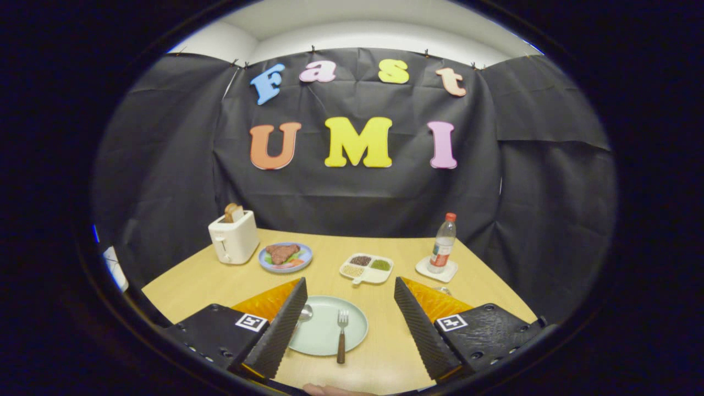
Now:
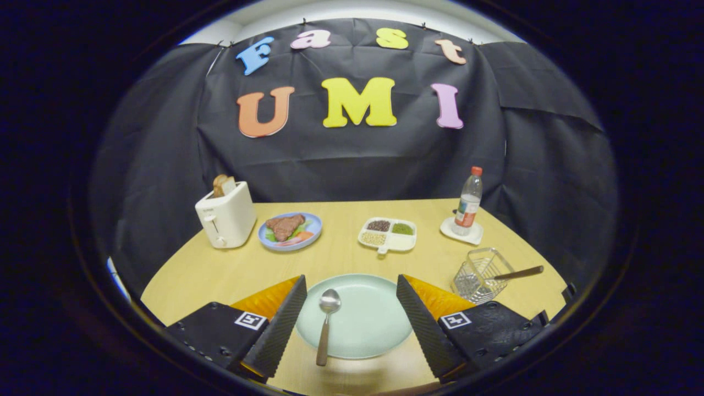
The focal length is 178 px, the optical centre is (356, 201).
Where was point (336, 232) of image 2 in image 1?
[323, 263]
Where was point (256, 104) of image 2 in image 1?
[267, 137]
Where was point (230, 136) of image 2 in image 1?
[242, 164]
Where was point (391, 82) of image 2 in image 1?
[389, 123]
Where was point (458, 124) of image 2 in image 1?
[452, 164]
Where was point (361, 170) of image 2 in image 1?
[356, 207]
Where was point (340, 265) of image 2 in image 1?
[319, 290]
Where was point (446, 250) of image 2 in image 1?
hidden
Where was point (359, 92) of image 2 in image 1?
[359, 133]
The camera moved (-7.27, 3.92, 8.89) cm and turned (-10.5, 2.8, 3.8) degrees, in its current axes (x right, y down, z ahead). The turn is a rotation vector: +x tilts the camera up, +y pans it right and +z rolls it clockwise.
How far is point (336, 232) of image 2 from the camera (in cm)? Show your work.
Same point in image 1: (323, 263)
Lens distortion: too large to triangulate
Estimated depth ≈ 52.0 cm
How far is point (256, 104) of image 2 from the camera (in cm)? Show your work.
Same point in image 1: (267, 137)
Lens distortion: too large to triangulate
Estimated depth ≈ 64.5 cm
